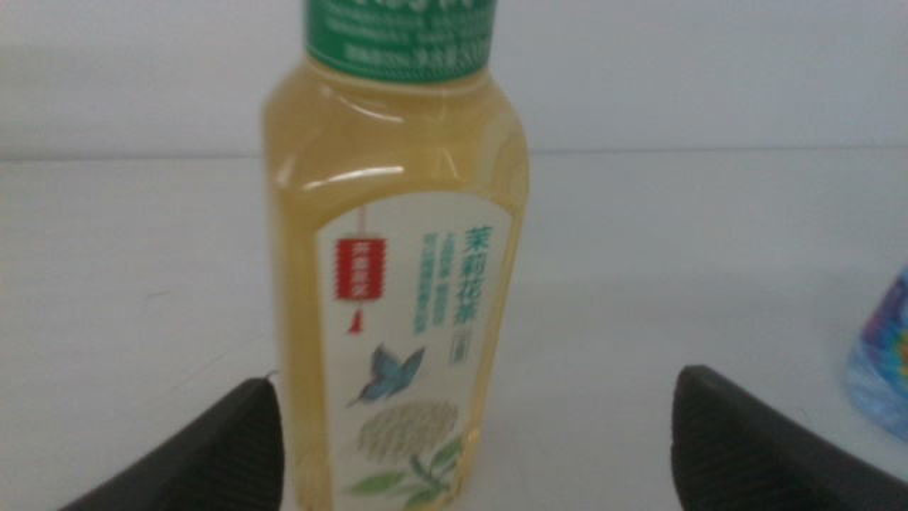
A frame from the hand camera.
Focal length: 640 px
In the gripper's camera frame, the direction toward the tall yellow tea bottle at (397, 284) is up.
The tall yellow tea bottle at (397, 284) lies to the gripper's left.
